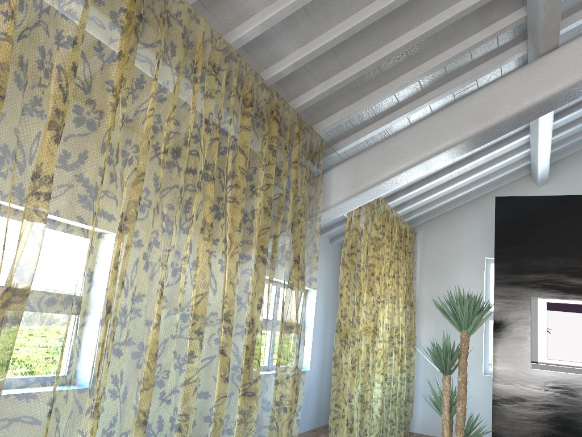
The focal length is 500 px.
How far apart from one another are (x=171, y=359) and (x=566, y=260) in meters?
4.39

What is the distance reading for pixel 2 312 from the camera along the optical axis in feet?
32.4

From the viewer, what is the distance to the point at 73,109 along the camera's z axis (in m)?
7.09

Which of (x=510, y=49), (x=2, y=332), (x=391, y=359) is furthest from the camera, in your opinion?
(x=391, y=359)

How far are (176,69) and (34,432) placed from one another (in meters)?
4.95

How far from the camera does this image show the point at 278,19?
2750mm

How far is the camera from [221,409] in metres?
9.20

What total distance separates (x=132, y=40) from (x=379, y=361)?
11.3 meters

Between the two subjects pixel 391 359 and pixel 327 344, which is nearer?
pixel 327 344

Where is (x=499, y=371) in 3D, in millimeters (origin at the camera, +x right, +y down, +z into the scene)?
(1919, 1407, 4631)

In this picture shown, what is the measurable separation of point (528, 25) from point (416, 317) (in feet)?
13.7

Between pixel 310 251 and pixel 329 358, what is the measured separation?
3.09 meters

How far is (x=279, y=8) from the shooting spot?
2.69m

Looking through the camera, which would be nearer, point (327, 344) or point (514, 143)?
point (514, 143)

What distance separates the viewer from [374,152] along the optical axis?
3.93 metres

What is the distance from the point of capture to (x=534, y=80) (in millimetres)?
3535

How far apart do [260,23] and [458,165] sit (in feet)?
11.4

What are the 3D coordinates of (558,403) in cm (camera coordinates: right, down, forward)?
(233, 160, 438)

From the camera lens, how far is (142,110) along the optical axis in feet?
24.0

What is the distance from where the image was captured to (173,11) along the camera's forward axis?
7032 millimetres

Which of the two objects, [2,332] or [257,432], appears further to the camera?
[2,332]

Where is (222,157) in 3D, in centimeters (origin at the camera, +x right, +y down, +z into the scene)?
(-108, -96, 796)

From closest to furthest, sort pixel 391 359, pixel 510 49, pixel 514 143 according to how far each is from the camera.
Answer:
pixel 510 49 → pixel 514 143 → pixel 391 359
